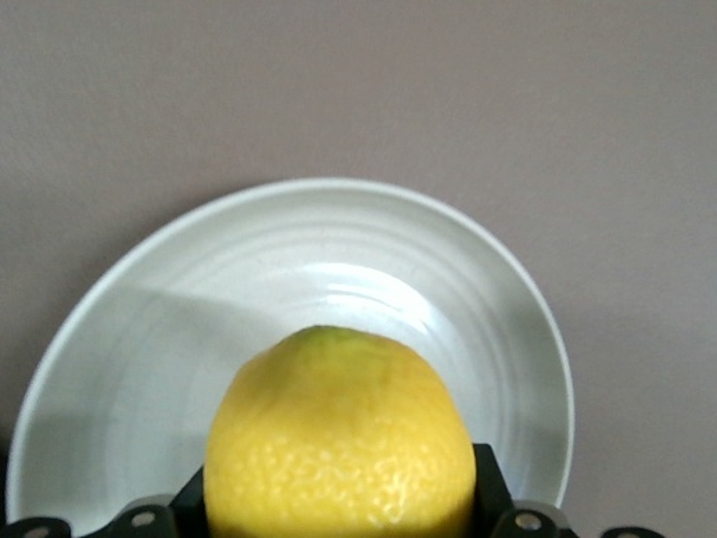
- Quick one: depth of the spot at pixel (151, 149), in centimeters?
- About 19.0 centimeters.
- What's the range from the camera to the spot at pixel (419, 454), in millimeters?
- About 109 millimeters.
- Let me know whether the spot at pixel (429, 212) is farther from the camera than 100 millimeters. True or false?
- True
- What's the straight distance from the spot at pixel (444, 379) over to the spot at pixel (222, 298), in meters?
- ~0.093 meters
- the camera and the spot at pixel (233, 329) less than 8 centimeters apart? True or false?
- False
